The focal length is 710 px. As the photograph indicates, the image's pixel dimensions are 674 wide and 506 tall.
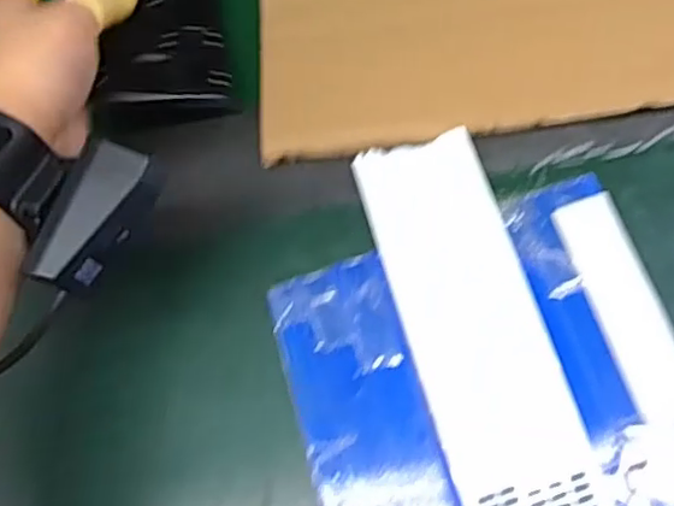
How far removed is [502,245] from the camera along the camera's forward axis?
1.186ft

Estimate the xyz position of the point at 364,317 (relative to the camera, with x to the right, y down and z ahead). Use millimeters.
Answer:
(16, 33, 369)

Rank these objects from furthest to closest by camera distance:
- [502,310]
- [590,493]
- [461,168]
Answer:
[461,168] → [502,310] → [590,493]

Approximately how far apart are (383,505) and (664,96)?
26.5 cm

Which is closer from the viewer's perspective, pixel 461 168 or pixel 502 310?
pixel 502 310

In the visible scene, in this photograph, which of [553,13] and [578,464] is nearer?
[578,464]

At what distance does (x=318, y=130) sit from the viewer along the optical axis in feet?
1.38

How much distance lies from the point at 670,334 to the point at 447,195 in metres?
0.14

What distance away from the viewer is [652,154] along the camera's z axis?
377mm

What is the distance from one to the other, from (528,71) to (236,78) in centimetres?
17.5

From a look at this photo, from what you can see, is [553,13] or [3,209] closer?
[3,209]

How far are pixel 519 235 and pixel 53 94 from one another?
9.13 inches

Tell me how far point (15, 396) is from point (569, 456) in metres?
0.27

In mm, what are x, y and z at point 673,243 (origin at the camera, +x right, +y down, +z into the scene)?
(182, -5, 355)

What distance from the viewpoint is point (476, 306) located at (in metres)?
0.35

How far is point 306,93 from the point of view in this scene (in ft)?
1.42

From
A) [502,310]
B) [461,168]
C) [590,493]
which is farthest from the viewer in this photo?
[461,168]

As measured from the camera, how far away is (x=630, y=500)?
1.012 ft

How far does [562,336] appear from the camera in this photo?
341 mm

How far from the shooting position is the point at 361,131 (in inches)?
16.41

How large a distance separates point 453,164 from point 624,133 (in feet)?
0.33

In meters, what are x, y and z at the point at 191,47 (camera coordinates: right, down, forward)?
(-0.083, -0.122, 0.446)

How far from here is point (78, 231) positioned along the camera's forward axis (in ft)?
1.10
